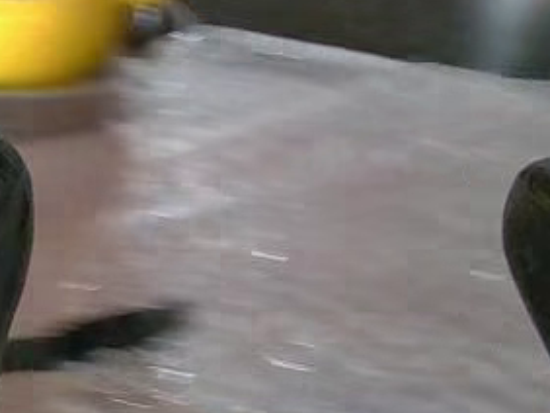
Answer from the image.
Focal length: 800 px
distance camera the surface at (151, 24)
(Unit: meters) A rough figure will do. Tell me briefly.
Around 0.35 meters.
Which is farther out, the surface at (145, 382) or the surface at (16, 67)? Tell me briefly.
That would be the surface at (16, 67).
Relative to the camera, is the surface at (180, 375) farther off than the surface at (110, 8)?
No.
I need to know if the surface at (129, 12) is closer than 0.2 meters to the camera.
No.
